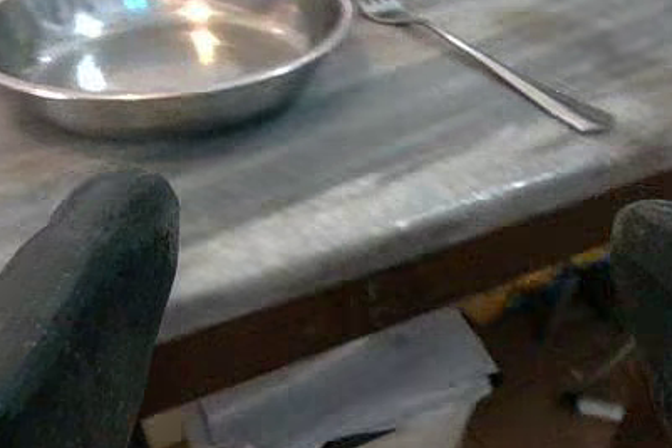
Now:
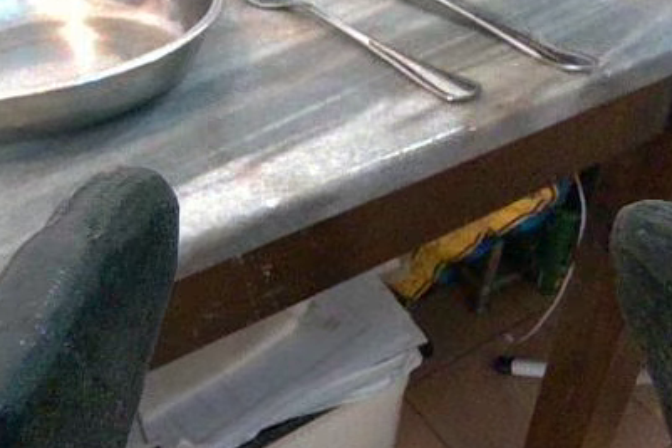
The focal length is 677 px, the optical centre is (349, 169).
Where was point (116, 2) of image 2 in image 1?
[243, 9]
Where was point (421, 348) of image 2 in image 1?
[491, 376]
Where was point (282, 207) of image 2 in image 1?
[410, 228]
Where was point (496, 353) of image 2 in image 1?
[564, 387]
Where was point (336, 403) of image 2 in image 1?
[399, 424]
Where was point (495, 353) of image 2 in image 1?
[562, 387]
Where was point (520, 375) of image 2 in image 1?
[586, 412]
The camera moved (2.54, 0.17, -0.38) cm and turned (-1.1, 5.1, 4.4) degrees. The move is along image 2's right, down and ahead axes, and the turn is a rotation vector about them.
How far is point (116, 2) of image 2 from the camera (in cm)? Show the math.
Same point in image 1: (243, 9)
Lens distortion: small
Corrected for the turn = (243, 9) rotated by (1.1, -5.1, -4.4) degrees = (167, 3)
Shift in x = 167 - 116 = 51 px
Pixels from centre = 167 - 349 = -182 px
Depth = (focal length * move right - pixels from centre * move ahead) / shift = (677 * 2.54 - (-182) * (-0.38)) / 51 = (1719.58 - 69.16) / 51 = 1650.42 / 51 = 32.4 cm
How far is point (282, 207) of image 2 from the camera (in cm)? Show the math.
Same point in image 1: (410, 228)
Lens distortion: small
Corrected for the turn = (410, 228) rotated by (1.1, -5.1, -4.4) degrees = (353, 212)
Shift in x = 353 - 282 = 71 px
Pixels from centre = 353 - 349 = 4 px
Depth = (focal length * move right - pixels from centre * move ahead) / shift = (677 * 2.54 - 4 * (-0.38)) / 71 = (1719.58 - (-1.52)) / 71 = 1721.1 / 71 = 24.2 cm
